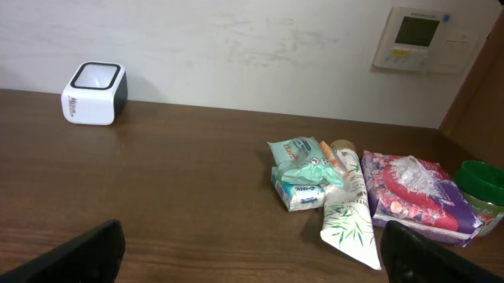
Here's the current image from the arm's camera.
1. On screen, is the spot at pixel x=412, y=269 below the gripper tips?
Yes.
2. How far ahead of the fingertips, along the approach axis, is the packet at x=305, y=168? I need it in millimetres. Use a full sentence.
Along where the gripper points, the separation between its tips and the packet at x=305, y=168 is 220 mm.
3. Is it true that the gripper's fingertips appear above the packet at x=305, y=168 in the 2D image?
No.
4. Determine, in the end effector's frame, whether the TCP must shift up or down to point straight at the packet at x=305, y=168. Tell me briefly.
Shift down.
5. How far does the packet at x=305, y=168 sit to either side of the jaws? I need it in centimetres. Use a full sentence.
Laterally, the packet at x=305, y=168 lies away from the gripper tips by 7.2 cm right.
